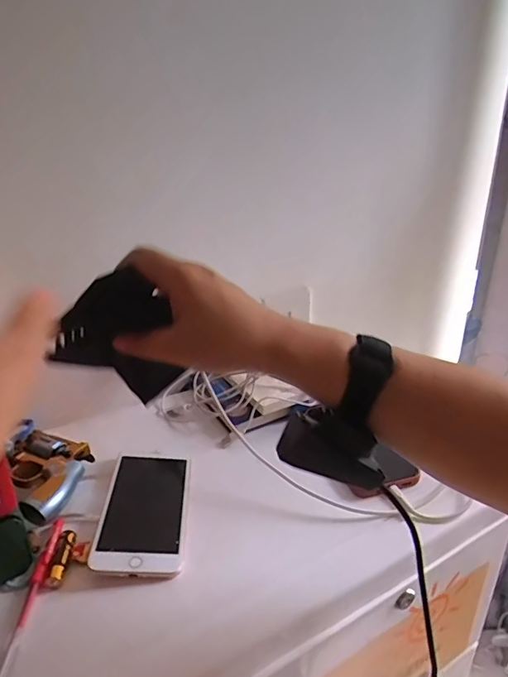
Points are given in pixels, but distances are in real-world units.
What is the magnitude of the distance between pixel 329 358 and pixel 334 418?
0.038m

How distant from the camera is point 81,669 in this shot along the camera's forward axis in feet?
1.044

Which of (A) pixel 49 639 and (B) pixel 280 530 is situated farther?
(B) pixel 280 530

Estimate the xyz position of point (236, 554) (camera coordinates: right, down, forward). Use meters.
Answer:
(-0.016, 0.189, 0.407)

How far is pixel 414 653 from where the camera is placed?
1.542 ft

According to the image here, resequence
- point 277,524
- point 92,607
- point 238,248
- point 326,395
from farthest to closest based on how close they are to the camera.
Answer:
1. point 238,248
2. point 277,524
3. point 92,607
4. point 326,395

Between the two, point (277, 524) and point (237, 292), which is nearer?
point (237, 292)

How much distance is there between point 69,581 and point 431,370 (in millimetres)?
324

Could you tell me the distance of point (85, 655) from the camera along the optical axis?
324mm

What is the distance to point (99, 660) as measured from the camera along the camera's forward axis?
0.324 m

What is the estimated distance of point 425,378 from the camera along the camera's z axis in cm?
29.3

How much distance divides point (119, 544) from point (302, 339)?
0.248 m

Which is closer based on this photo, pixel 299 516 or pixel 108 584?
pixel 108 584

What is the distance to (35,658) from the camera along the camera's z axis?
31.9 centimetres

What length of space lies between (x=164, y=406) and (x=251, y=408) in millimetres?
120

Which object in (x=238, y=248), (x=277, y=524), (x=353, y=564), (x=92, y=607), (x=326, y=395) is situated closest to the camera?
(x=326, y=395)

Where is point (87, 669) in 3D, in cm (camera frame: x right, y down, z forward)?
(-11.5, 22.8, 31.9)

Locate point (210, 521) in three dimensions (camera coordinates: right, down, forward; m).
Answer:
(-0.041, 0.171, 0.433)

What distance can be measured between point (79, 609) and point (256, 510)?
171mm

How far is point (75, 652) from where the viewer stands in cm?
32.5

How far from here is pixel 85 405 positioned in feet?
1.925

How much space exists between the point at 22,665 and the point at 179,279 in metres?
0.283

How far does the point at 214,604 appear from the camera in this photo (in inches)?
14.49
